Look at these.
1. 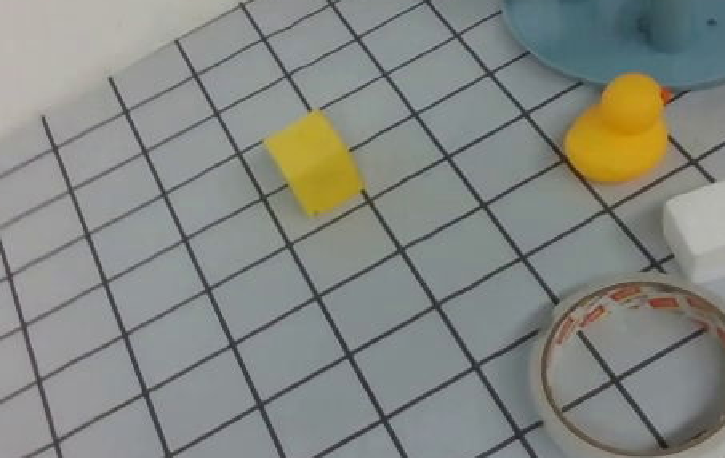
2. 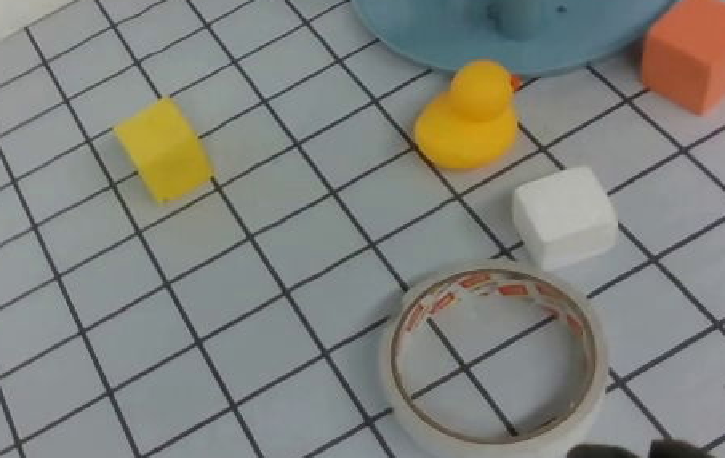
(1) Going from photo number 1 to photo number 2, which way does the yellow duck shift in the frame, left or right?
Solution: Left
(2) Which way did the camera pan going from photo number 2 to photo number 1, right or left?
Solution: Left
